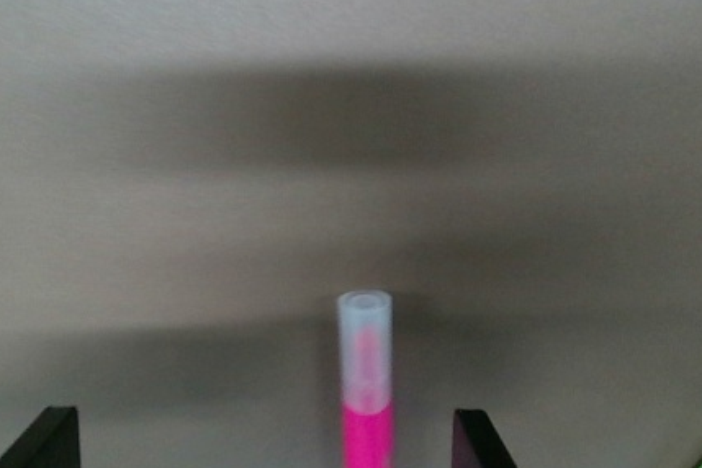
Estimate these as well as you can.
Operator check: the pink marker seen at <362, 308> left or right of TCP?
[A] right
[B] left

A

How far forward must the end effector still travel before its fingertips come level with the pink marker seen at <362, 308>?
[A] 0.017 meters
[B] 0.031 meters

B

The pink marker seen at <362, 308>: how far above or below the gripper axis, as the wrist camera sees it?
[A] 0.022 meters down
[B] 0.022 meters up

B

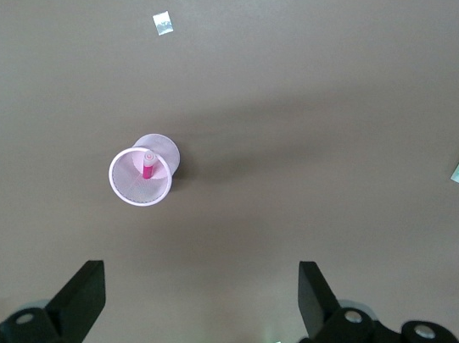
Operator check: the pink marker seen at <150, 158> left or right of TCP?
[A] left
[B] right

A

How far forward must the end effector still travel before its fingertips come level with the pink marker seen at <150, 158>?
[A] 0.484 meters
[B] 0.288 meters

B

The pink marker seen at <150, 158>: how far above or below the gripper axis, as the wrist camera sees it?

0.016 meters up

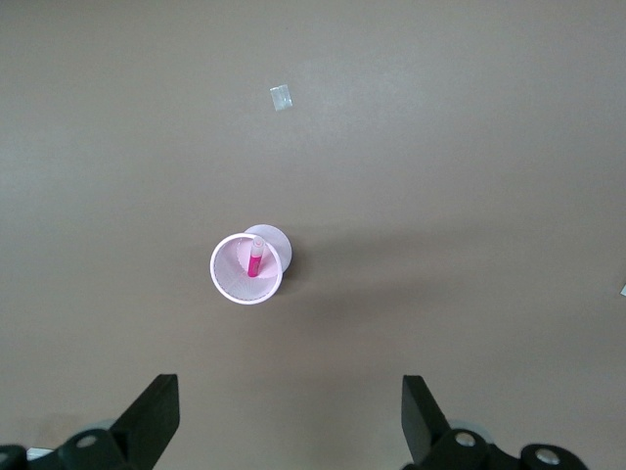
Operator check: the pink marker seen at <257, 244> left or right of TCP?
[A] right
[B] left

B

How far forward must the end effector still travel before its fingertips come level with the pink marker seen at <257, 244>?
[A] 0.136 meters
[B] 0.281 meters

B

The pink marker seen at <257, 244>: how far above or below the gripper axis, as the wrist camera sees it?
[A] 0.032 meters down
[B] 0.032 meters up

B

